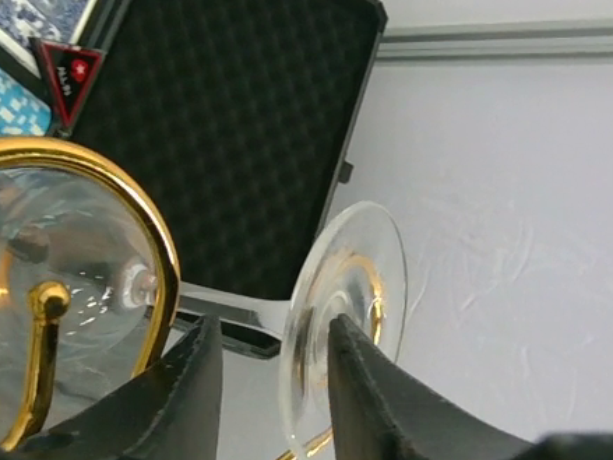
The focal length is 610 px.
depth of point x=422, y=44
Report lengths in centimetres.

roughly 64.9 centimetres

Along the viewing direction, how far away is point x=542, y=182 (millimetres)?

roughly 554 millimetres

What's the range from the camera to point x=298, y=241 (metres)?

roughly 0.490 metres

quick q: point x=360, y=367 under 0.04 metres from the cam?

no

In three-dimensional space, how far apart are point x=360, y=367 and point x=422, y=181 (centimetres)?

roughly 51.5 centimetres

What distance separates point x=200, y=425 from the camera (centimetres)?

roughly 8.9 centimetres

